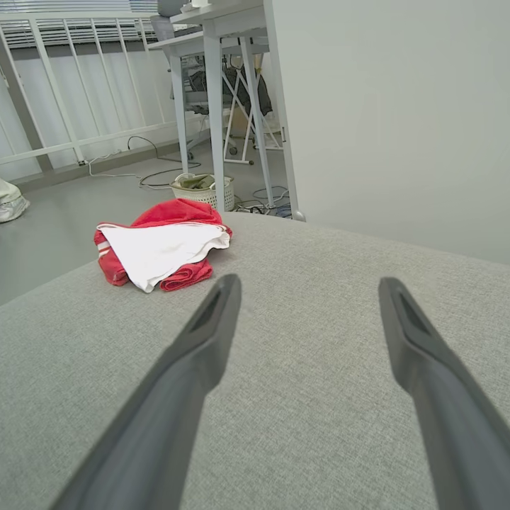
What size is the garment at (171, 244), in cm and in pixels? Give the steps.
Physical size: about 16.5 cm
Opposite edges: (101, 269), (226, 226)
Apparent size = sqrt((226 - 101)^2 + (269 - 226)^2) = 132 px
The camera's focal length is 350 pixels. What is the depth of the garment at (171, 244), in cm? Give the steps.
Depth = focal length * physical size / apparent size = 350 * 16.5 / 132 = 43.8 cm
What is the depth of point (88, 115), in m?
2.620
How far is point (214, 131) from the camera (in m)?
1.256
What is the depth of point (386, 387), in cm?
24.9
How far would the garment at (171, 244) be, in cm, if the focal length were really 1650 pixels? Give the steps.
Depth = focal length * physical size / apparent size = 1650 * 16.5 / 132 = 206.2 cm
